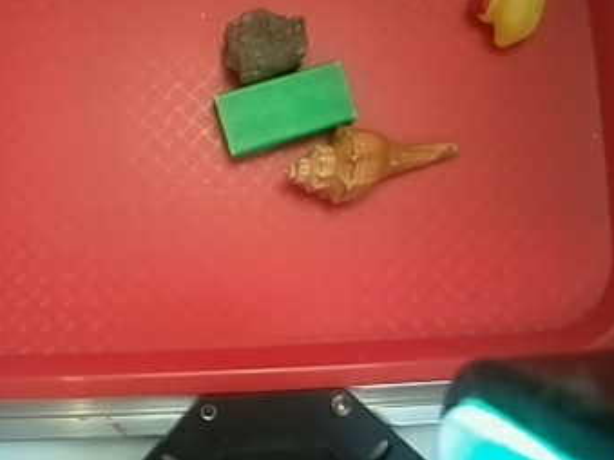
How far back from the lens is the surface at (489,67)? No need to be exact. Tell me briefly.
The depth of the surface at (489,67) is 308 mm.
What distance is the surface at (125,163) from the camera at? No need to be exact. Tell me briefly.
Relative to the camera, the surface at (125,163) sits at a depth of 280 mm.
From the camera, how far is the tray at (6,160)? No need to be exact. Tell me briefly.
The tray at (6,160) lies at roughly 272 mm from the camera.
